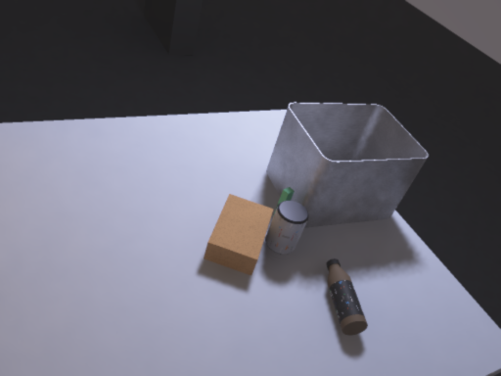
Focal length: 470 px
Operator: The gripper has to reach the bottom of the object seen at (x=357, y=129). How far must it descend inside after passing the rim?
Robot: 212 millimetres.
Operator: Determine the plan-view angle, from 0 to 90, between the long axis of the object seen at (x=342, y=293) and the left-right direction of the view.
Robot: 82 deg.
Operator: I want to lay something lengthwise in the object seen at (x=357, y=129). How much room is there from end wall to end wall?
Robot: 307 millimetres.
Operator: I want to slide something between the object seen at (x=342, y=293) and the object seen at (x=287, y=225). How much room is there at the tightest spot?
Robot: 80 millimetres.
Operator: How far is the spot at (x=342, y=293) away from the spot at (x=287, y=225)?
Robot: 184 millimetres.
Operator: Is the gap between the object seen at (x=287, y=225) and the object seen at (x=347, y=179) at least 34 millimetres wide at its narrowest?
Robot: Yes.
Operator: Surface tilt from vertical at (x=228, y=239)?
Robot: 90 deg.
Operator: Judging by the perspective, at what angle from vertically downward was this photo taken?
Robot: 51 deg.
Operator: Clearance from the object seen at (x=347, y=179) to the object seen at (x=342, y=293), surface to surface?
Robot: 134 millimetres.
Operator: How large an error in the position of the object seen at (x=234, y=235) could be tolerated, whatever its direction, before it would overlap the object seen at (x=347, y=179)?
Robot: 75 millimetres.
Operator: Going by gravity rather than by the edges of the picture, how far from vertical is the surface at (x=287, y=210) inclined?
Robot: 90 deg.
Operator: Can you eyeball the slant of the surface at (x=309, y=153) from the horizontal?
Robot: 90 deg.
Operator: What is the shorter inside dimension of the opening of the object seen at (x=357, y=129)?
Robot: 235 millimetres.
